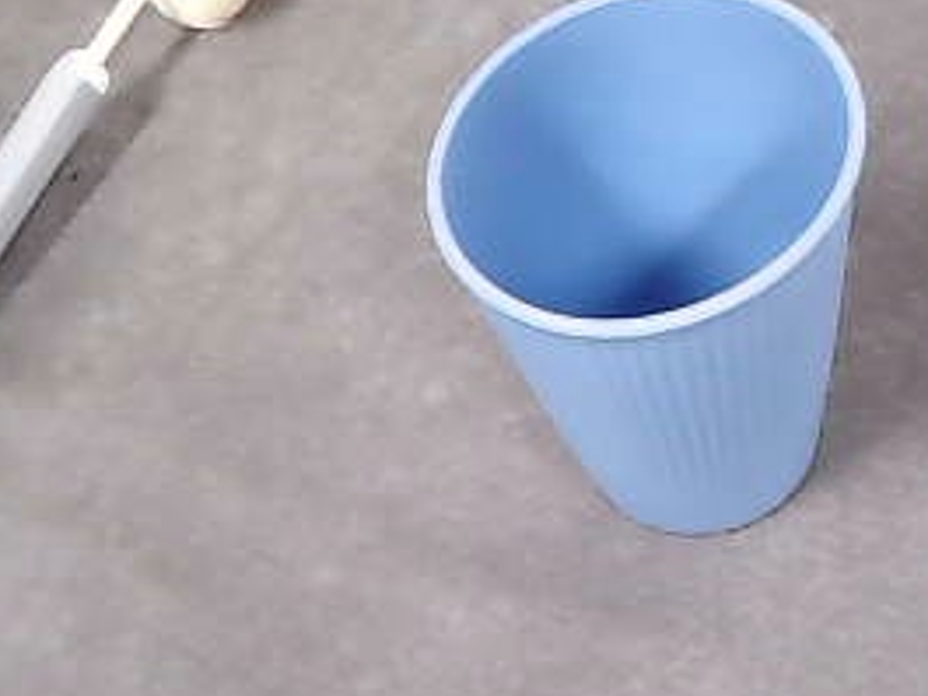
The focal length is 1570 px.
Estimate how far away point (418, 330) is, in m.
0.427
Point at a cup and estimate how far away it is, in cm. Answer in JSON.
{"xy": [649, 159], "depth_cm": 34.4}
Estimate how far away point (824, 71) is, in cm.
28.9
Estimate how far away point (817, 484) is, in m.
0.374
